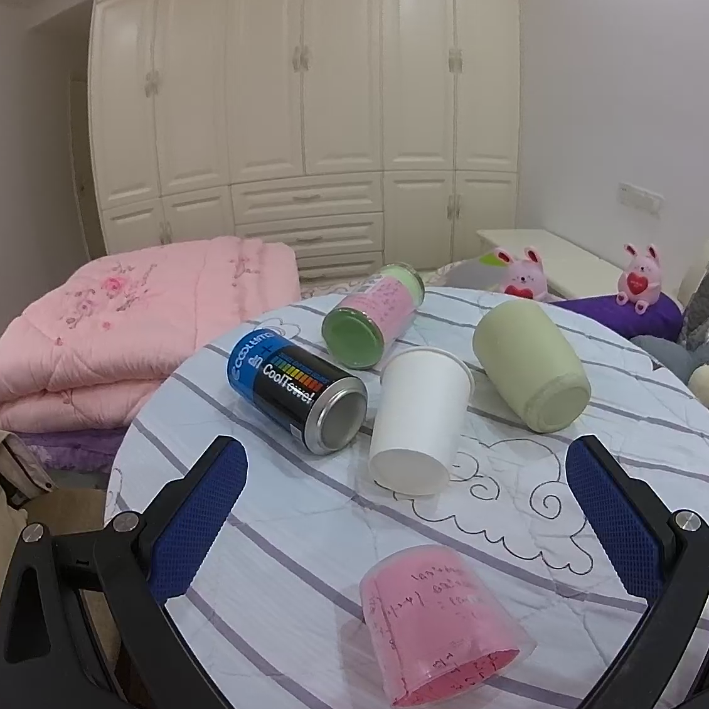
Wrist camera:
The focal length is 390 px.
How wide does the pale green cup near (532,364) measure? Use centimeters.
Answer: 7.1 centimeters
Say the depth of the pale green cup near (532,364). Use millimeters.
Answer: 283 millimeters
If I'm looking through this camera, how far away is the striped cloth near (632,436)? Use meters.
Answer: 0.276 meters
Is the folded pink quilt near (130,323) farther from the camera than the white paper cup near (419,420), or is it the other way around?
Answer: the folded pink quilt
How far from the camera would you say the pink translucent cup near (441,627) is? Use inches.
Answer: 4.5 inches
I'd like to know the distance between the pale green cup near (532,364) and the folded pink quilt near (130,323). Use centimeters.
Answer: 89.0 centimeters
